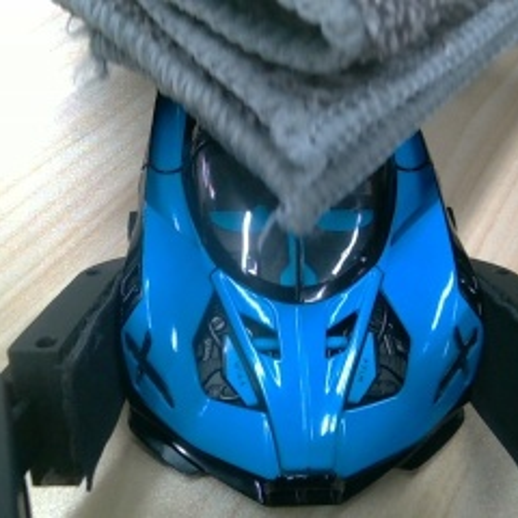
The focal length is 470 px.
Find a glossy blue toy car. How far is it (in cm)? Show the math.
Pixel: (301, 339)
Endpoints: (119, 287), (480, 339)
Size in pixels = √((480 - 119)² + (339 - 287)²) = 365 px
Physical size ≈ 6.1 cm
Distance from the camera = focal length · physical size / size in pixels = 470 · 6.1 / 365 = 7.9 cm
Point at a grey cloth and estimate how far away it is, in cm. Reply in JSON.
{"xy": [311, 80], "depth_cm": 6.4}
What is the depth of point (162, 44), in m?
0.08
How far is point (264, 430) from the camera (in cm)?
7.1
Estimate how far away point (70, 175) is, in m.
0.13
